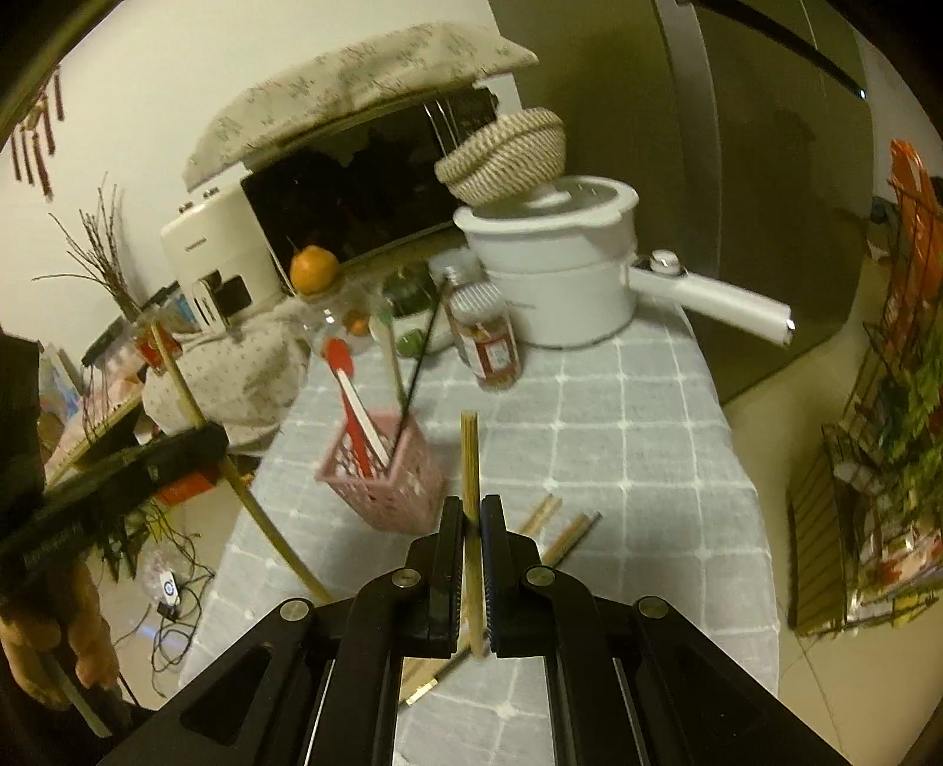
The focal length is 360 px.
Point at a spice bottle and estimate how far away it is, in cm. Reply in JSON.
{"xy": [479, 309], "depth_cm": 35.8}
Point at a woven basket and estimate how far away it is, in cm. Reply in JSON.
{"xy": [518, 152], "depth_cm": 31.9}
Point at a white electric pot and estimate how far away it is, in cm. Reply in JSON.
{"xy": [567, 270], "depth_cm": 36.0}
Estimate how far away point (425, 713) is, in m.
0.209
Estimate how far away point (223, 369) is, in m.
0.616
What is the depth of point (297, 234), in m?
0.509
